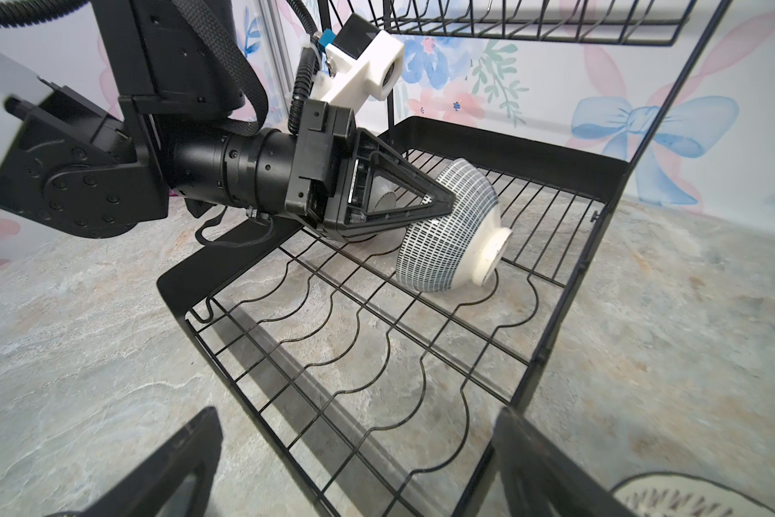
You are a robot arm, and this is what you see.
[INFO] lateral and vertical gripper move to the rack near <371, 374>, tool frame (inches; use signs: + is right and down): 0.3, 4.4
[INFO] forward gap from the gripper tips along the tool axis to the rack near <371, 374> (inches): 4.9
